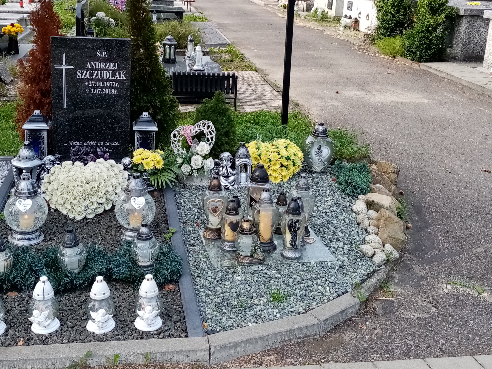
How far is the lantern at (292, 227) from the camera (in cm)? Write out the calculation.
Edges: (294, 196), (291, 259)
Physical size ≈ 30.0 cm
Size in the image = √((294 − 291)² + (259 − 196)²) = 63 px
Focal length ≈ 550 px
Depth = focal length × physical size / size in the image = 550 × 30.0 / 63 = 261.9 cm
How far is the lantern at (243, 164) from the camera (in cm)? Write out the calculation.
Edges: (243, 142), (242, 185)
Physical size ≈ 26.4 cm
Size in the image = √((243 − 242)² + (185 − 142)²) = 43 px
Depth = focal length × physical size / size in the image = 550 × 26.4 / 43 = 337.7 cm
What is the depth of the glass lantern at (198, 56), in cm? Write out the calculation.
Edges: (198, 44), (198, 70)
Physical size ≈ 29.9 cm
Size in the image = 70 − 44 = 26 px
Depth = focal length × physical size / size in the image = 550 × 29.9 / 26 = 632.5 cm
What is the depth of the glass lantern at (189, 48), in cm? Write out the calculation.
Edges: (190, 34), (189, 61)
Physical size ≈ 30.1 cm
Size in the image = √((190 − 189)² + (61 − 34)²) = 27 px
Depth = focal length × physical size / size in the image = 550 × 30.1 / 27 = 613.1 cm
